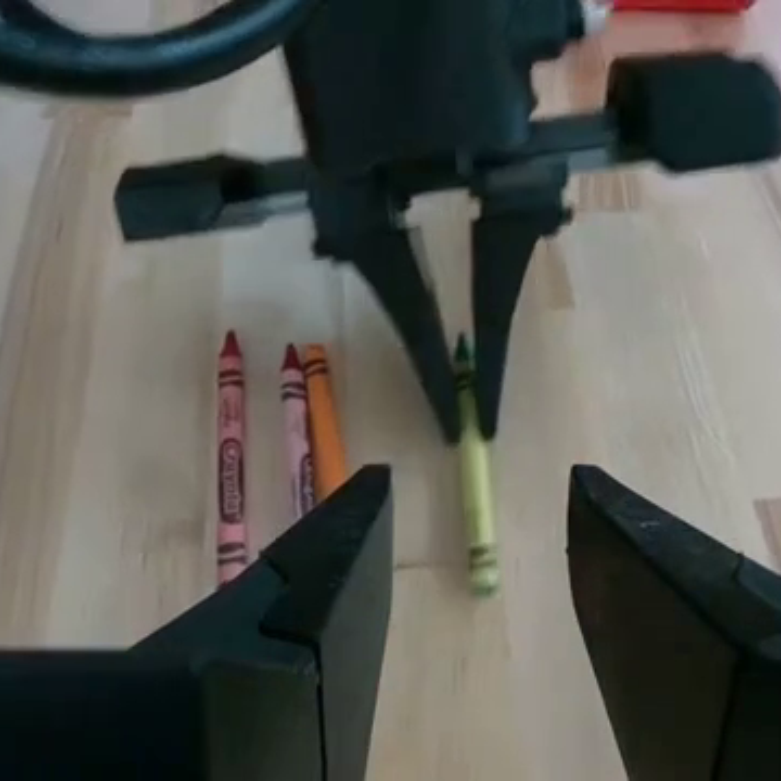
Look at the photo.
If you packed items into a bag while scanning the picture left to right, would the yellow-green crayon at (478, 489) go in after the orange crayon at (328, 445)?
yes

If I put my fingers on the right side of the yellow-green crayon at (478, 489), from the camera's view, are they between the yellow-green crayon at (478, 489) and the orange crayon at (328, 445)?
no

